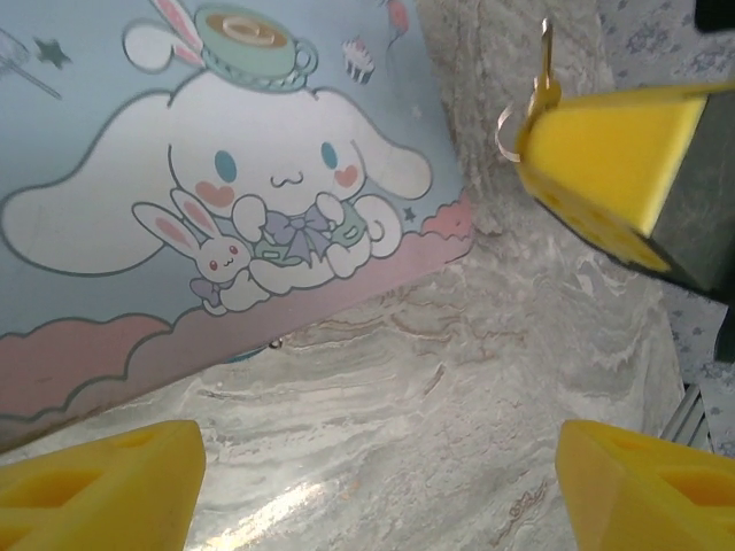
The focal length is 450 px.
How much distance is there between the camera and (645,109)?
102 mm

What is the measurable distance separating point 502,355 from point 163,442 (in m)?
0.274

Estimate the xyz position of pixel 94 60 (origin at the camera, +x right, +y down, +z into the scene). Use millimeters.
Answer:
(-58, -46, 95)

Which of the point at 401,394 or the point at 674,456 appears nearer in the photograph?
the point at 674,456

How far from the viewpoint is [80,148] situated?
9.2 centimetres

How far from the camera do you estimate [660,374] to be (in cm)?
54.5

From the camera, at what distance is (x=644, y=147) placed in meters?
0.104

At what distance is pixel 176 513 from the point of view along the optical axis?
8.3 cm

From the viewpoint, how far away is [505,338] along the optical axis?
0.324 metres

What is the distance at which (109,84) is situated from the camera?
0.097 meters

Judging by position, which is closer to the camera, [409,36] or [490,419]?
[409,36]

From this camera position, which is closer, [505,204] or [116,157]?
[116,157]

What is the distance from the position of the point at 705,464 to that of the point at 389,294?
188mm

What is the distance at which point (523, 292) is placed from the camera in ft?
1.145

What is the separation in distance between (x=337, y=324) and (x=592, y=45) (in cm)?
52.8

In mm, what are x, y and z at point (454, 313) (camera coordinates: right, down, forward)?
(57, 25, 289)

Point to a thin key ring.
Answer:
(508,125)

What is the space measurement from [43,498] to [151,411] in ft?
0.316
